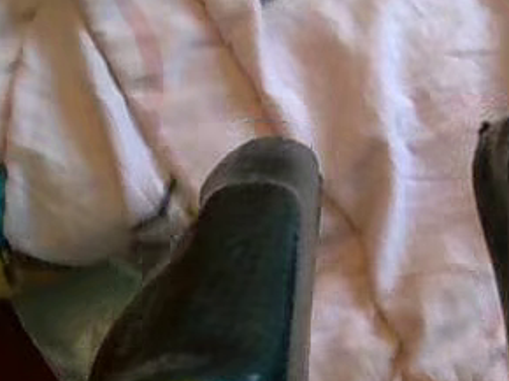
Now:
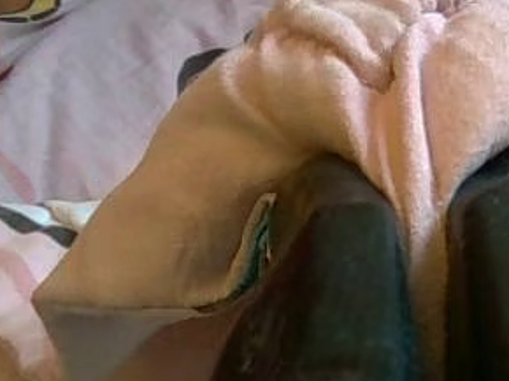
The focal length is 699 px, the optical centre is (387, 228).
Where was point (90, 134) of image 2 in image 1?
out of view
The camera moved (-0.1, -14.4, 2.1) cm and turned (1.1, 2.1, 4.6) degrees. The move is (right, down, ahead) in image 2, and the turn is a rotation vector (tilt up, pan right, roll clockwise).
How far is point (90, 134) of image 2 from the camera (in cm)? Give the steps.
Same point in image 1: out of view, so can't triangulate
Depth ≈ 37.3 cm
